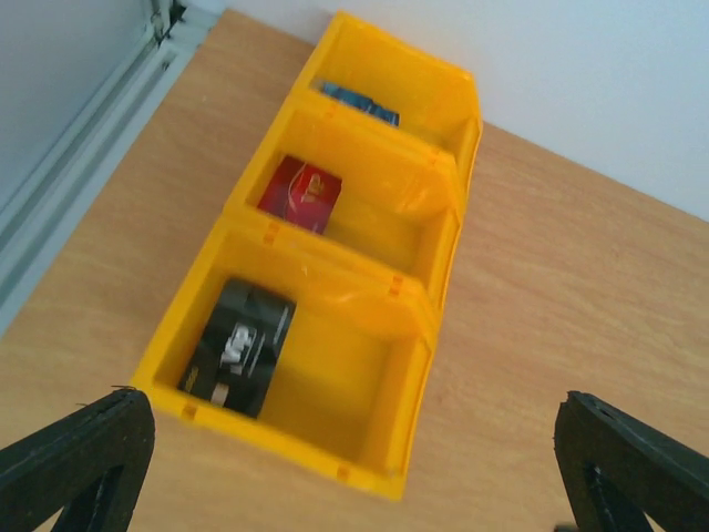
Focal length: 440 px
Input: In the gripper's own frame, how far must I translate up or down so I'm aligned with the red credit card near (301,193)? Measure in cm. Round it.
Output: Down: 3 centimeters.
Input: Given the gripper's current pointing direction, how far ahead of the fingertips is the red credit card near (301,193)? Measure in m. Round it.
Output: ~0.28 meters.
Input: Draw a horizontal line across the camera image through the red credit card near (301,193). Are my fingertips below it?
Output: Yes.
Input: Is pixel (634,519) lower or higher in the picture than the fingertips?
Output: Lower.
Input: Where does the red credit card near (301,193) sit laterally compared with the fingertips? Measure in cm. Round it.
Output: Left: 5 centimeters.
